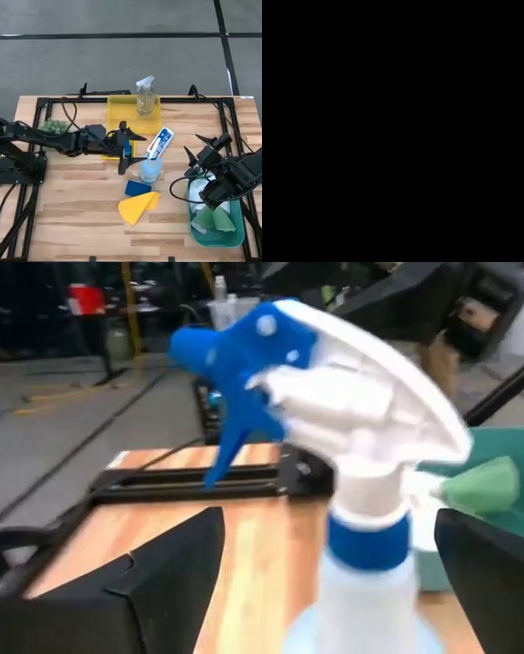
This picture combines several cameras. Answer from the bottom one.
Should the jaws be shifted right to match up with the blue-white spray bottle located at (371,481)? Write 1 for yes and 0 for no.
1
